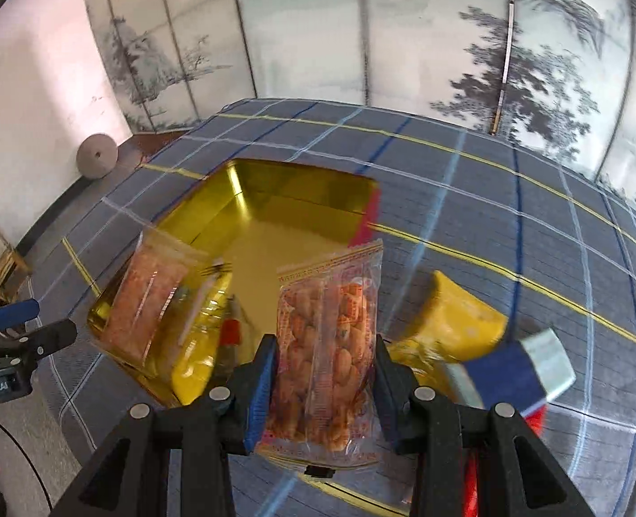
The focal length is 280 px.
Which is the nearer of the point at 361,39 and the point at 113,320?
the point at 113,320

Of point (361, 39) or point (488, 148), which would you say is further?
point (361, 39)

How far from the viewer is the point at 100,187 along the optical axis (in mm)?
1905

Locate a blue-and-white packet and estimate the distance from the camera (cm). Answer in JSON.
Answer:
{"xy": [518, 370], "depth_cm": 13.7}

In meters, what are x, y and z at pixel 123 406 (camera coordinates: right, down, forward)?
(-0.164, 0.122, 0.163)

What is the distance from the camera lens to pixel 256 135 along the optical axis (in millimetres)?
446

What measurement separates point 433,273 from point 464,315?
56mm

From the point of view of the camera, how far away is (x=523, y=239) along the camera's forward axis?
0.786ft

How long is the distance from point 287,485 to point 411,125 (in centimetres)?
52.0

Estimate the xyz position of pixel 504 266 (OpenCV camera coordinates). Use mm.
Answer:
(179, 6, 220)

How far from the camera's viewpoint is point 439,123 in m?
0.439

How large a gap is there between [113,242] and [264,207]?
0.223m

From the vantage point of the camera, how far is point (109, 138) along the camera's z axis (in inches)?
76.69

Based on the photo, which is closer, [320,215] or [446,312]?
[446,312]

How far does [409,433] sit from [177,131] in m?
1.912

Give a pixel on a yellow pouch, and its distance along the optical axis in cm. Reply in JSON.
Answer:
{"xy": [460, 321], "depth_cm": 17.3}

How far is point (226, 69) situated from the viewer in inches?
39.40

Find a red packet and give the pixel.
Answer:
(533,422)

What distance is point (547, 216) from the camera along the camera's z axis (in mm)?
260

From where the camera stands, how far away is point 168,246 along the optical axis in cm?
17.4
